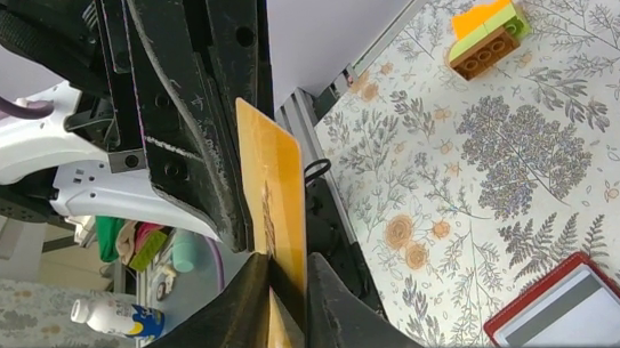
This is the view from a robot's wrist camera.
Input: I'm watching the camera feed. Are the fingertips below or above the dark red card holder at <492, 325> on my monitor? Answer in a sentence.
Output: The fingertips appear above the dark red card holder at <492, 325> in the image.
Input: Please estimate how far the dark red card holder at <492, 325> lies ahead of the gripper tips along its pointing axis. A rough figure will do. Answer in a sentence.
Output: Along the gripper's pointing direction, the dark red card holder at <492, 325> lies ahead of the fingertips by 11 cm.
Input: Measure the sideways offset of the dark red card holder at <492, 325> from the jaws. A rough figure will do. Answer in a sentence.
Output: The left/right gap between the gripper fingers and the dark red card holder at <492, 325> measures 18 cm to the right.
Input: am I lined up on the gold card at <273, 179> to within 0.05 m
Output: yes
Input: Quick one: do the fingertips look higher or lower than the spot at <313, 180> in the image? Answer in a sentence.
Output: In the image, the fingertips appear lower than the spot at <313, 180>.
